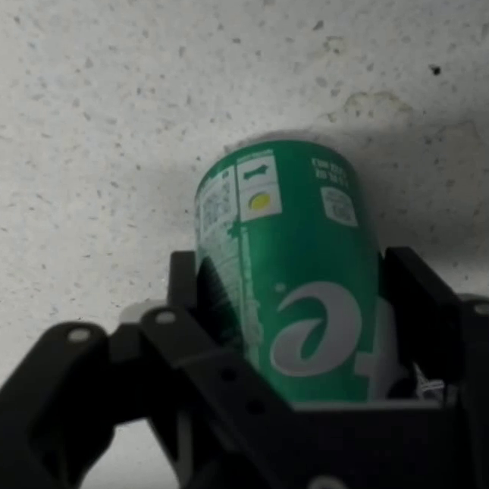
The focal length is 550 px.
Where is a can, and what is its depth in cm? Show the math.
Location: (306, 233)
Endpoints: (218, 284), (378, 262)
Span in pixels = √((378 − 218)² + (284 − 262)²) = 162 px
True span ≈ 4.4 cm
Distance = focal length × true span ÷ span in pixels = 550 × 4.4 ÷ 162 = 14.9 cm
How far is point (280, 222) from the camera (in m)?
0.15
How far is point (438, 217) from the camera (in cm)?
20.5
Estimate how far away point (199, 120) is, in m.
0.18
